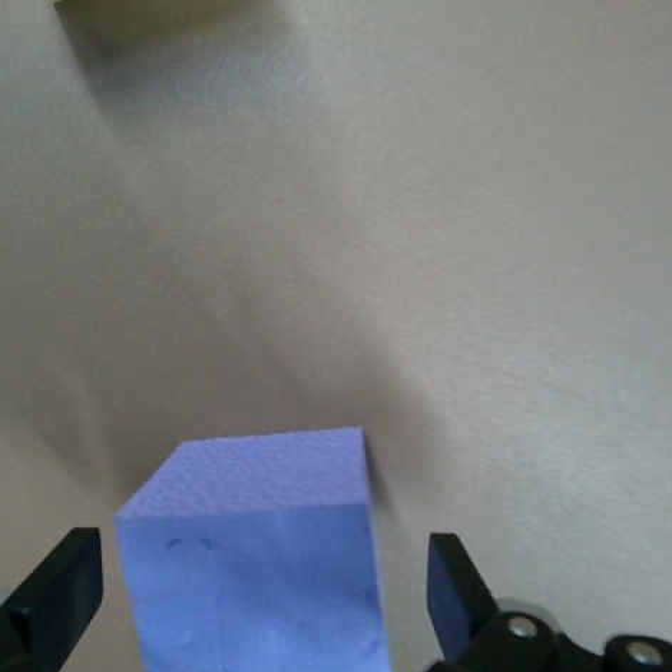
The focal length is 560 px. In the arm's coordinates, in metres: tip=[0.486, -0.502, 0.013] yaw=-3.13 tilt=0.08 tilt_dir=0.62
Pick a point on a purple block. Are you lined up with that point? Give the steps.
Purple block: pixel (254, 566)
Where the gripper would land: (266, 560)
Gap right in the picture: about 0.003 m
Gap up in the picture: about 0.021 m
Picture right, in the arm's axes = (cos(yaw), sin(yaw)) = (cos(-3.13), sin(-3.13)) = (-1.000, -0.012)
Picture up, in the arm's axes = (-sin(yaw), cos(yaw)) = (0.012, -1.000)
Move = gap right * picture right + gap up * picture up = 0.003 * (-1.000, -0.012) + 0.021 * (0.012, -1.000) = (-0.003, -0.021) m
Target = tip + move = (0.486, -0.502) + (-0.003, -0.021) = (0.483, -0.523) m
Length of the move = sqrt((-0.003)^2 + (-0.021)^2) = 0.021 m
Lined up (within 0.02 m)? 0.021 >= 0.02, so no
